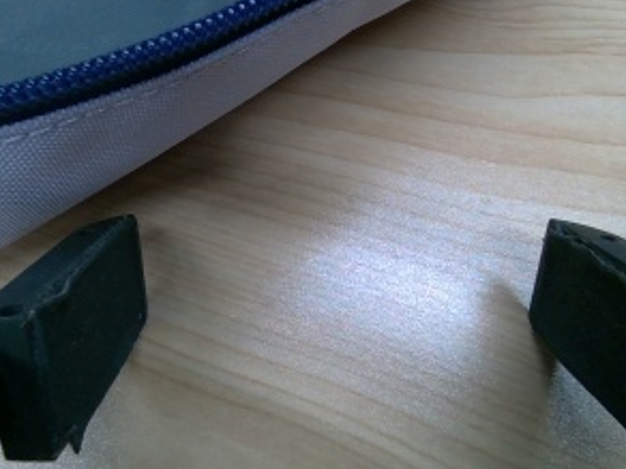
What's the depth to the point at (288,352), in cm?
It's about 9.6 centimeters away.
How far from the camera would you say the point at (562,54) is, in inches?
Maybe 5.3 inches.
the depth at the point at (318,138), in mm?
I'd estimate 120 millimeters.
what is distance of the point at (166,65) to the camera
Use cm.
Estimated at 7.5 centimeters.
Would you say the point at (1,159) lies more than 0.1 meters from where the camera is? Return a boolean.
false
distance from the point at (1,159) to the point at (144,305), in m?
About 0.040 meters, straight-line.
